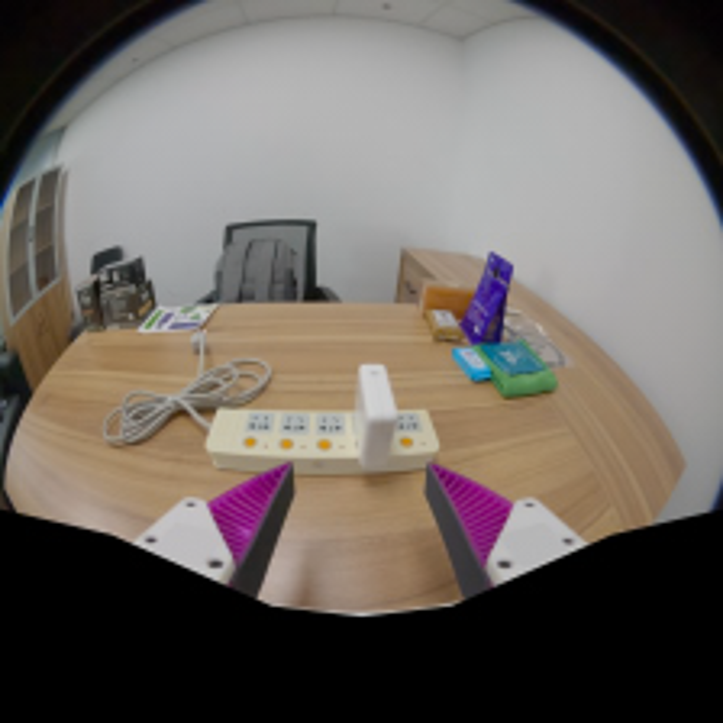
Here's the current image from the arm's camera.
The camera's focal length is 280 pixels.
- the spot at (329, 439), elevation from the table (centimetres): 3.3
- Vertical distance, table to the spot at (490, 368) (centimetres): 2.2
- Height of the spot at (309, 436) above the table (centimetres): 3.3
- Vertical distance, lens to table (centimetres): 27.7
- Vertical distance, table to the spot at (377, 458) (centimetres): 5.4
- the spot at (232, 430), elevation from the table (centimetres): 3.4
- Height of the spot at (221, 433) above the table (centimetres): 3.5
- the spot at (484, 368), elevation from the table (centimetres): 2.1
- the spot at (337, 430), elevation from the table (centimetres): 3.2
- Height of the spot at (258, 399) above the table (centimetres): 0.0
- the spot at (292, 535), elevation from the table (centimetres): 0.0
